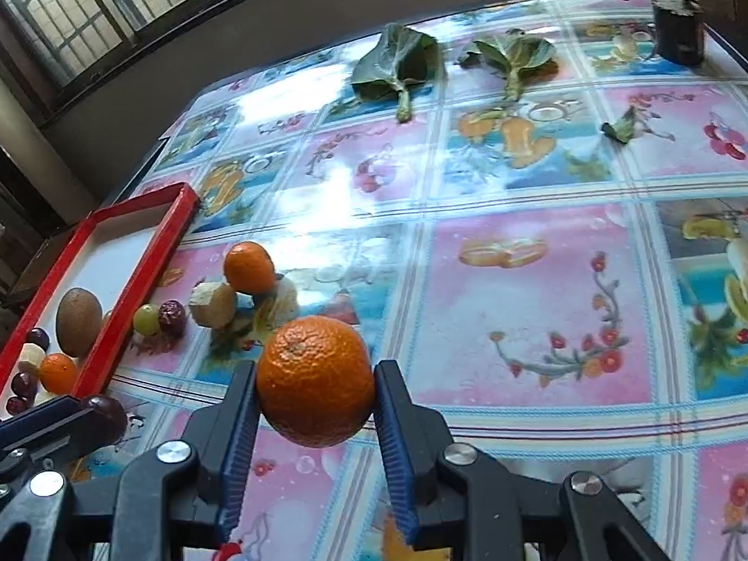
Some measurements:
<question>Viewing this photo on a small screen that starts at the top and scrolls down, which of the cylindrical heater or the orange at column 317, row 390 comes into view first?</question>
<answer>The cylindrical heater.</answer>
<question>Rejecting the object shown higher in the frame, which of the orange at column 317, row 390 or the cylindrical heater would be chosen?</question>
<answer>The orange.</answer>
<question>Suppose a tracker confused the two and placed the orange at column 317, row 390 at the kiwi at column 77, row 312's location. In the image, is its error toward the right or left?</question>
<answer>Left.</answer>
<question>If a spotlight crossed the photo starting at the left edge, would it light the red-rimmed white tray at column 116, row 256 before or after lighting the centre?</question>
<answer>Before.</answer>
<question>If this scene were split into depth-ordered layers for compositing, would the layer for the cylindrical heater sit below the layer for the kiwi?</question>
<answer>Yes.</answer>
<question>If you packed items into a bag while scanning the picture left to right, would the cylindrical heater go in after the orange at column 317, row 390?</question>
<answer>No.</answer>
